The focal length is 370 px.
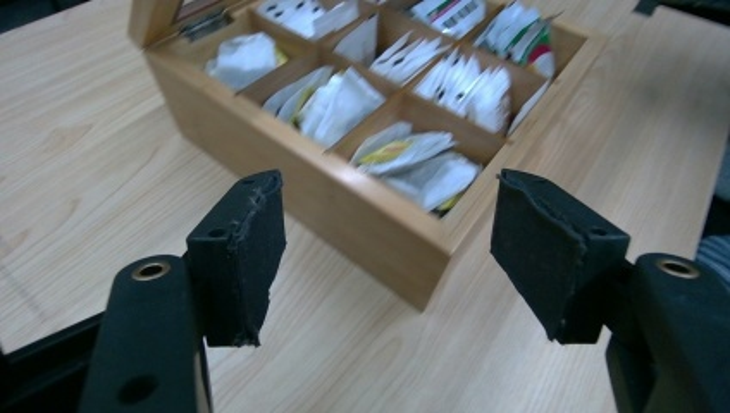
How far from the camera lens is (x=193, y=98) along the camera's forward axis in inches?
9.07

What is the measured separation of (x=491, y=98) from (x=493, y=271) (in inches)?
4.27

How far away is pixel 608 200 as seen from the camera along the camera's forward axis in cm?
27.6

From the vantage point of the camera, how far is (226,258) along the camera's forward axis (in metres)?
0.07

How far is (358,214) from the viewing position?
0.19 m

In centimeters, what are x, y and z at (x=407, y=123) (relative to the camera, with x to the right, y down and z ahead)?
(2.8, -5.2, 23.5)

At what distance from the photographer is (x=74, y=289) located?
218 mm

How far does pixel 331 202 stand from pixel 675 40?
18.23 inches

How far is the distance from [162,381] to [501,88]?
24.4 cm

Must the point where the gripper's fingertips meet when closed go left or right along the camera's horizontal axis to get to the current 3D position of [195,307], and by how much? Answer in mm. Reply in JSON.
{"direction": "left", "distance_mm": 42}

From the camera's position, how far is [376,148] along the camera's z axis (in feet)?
0.72

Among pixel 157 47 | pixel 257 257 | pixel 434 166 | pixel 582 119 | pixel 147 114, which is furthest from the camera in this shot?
pixel 582 119

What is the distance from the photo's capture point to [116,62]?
0.34 m

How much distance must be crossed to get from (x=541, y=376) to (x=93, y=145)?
1.128ft

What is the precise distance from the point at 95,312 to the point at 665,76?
0.52 metres

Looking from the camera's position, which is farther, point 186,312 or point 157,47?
point 157,47

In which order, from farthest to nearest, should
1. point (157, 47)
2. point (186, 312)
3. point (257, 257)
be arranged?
point (157, 47) > point (257, 257) > point (186, 312)

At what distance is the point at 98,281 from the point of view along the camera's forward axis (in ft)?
0.73

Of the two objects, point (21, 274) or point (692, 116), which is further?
point (692, 116)

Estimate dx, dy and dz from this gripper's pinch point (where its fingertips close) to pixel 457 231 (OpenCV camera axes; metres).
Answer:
(0.031, 0.005, 0.054)

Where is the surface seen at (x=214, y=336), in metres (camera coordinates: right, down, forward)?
(-0.033, 0.029, 0.081)

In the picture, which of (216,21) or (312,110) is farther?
(216,21)

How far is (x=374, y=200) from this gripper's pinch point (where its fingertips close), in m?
0.06

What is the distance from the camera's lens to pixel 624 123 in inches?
12.94

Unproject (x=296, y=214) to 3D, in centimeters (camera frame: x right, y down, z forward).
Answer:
(-4.3, 0.6, 24.5)

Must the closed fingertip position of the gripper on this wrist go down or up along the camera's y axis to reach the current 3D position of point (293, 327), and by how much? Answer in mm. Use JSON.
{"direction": "down", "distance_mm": 63}

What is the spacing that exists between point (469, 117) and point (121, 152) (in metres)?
0.25
